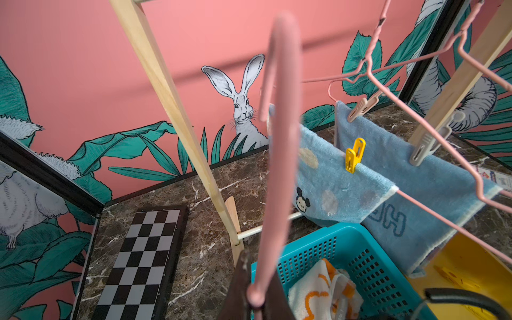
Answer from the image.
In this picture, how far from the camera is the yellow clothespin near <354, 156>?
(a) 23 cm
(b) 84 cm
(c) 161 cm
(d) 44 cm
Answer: (a) 23 cm
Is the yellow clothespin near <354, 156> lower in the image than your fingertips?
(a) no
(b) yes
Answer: (a) no
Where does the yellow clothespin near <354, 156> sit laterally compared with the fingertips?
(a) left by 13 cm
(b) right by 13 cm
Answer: (b) right by 13 cm
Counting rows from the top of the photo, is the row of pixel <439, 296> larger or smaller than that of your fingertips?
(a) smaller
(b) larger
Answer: (b) larger
